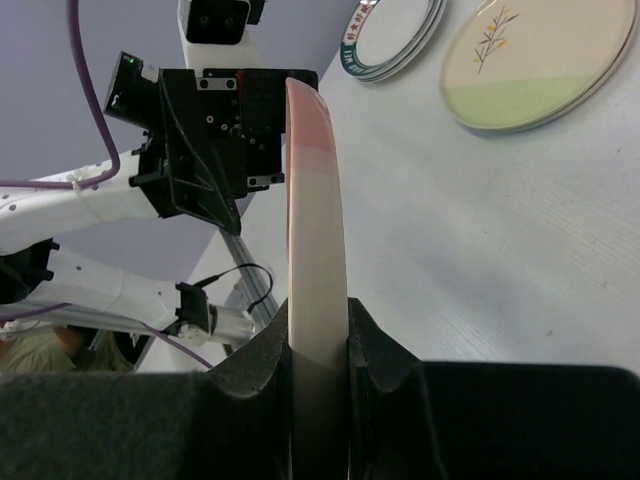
Depth estimate for the spot at pixel 90,171, please. (in millimeters) -> 412
depth of the spot at pixel 388,310
(in millimeters) -> 517
Which is further off, the spot at pixel 624,163 or the spot at pixel 324,423? -> spot at pixel 624,163
Judging from the image, how far is the spot at pixel 34,164 from the spot at pixel 388,310 (millimeters)? -> 673
Which sits closer to the camera, the spot at pixel 34,164 or the spot at pixel 483,224, in this frame? -> spot at pixel 483,224
